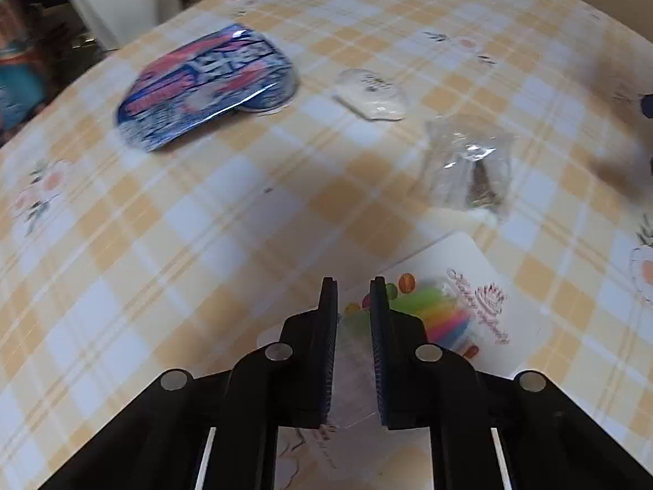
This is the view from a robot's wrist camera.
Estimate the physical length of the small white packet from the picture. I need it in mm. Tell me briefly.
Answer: Roughly 48 mm.
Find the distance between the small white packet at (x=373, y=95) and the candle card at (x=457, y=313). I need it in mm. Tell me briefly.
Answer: roughly 129 mm
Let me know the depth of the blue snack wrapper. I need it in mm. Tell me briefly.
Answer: That's 192 mm.
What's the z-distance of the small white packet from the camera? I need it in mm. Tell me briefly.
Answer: I'd estimate 196 mm.
